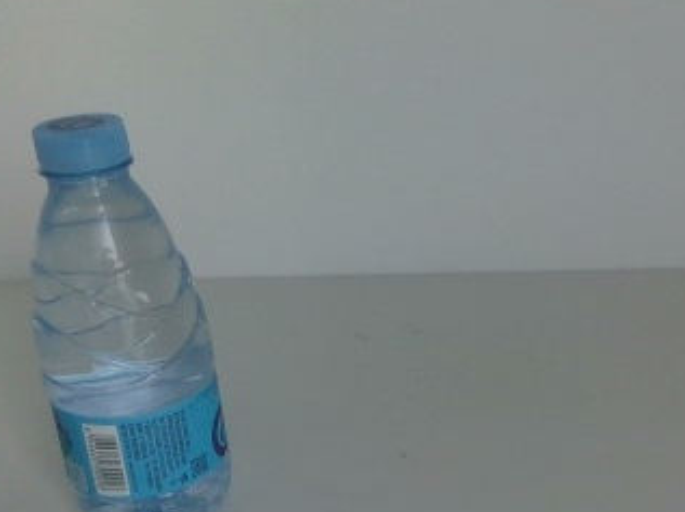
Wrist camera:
Q1. Depth comparison between the printed label and the cap: which is farther? Tell me briefly.
A1. It's the printed label.

Q2. Width across the cap, please. Answer in cm. Tell me briefly.
A2. I'd put it at 3.1 centimeters.

